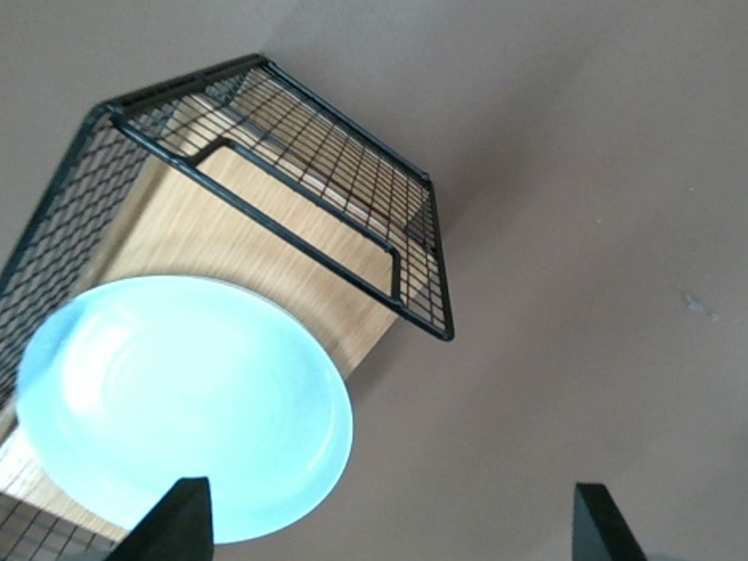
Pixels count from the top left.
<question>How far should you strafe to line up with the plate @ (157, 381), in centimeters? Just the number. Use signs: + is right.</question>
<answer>-15.0</answer>
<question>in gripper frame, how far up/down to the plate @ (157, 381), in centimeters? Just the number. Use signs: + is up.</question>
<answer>-2.5</answer>
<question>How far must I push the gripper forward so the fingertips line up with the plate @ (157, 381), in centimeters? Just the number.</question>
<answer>18.9</answer>
